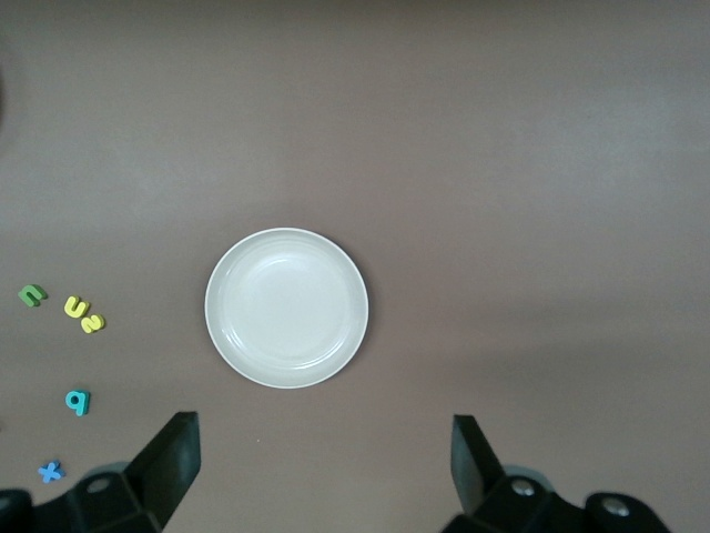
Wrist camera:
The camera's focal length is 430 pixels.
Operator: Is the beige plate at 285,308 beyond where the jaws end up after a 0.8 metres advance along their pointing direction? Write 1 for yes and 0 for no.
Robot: 0
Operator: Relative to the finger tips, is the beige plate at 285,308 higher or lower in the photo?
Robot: higher
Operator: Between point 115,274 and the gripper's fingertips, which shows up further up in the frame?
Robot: point 115,274
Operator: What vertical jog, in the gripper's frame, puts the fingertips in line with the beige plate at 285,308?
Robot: down: 0.034 metres
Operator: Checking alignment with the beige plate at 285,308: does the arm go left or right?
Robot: left
